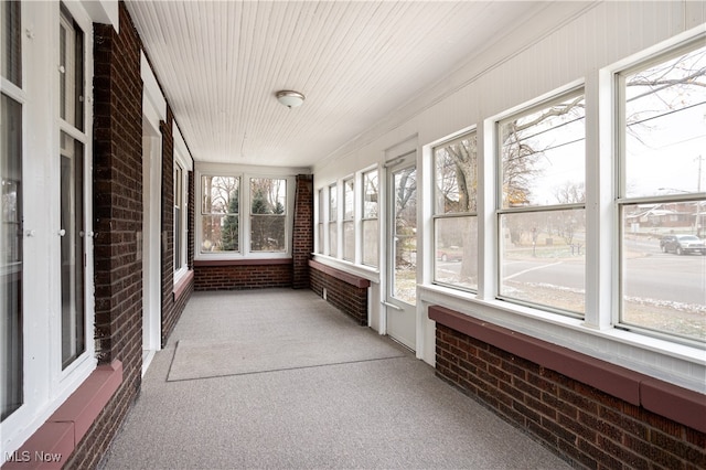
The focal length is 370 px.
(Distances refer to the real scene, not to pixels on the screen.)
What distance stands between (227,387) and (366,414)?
1262mm

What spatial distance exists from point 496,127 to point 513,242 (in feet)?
3.01

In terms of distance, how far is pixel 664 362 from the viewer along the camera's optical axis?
175cm

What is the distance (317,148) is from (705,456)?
597 centimetres

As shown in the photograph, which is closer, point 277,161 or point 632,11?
point 632,11

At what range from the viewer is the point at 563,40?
227cm

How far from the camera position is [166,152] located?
4.39 metres

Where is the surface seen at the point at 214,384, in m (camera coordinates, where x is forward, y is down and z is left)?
(3.26, 1.31, 1.21)

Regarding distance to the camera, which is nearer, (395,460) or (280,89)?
(395,460)

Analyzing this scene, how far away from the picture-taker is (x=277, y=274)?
857 cm

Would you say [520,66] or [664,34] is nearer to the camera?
[664,34]

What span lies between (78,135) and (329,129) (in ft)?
12.0

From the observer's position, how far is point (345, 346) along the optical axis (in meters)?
4.32

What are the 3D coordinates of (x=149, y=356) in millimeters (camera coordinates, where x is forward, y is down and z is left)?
(3881, 1274, 2127)

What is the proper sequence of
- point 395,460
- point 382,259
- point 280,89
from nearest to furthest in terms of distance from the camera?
point 395,460 → point 280,89 → point 382,259

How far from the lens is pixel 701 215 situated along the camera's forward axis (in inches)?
67.5

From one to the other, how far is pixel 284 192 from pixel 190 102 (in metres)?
4.52

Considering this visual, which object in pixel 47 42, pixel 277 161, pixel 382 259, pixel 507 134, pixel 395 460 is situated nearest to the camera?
pixel 47 42

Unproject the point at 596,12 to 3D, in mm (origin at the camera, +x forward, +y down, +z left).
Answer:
(2047, -1225, -1340)

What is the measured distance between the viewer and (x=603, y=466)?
1.99 metres

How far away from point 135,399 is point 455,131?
341cm

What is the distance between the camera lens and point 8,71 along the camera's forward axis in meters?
1.36

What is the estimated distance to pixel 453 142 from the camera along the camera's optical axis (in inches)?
138
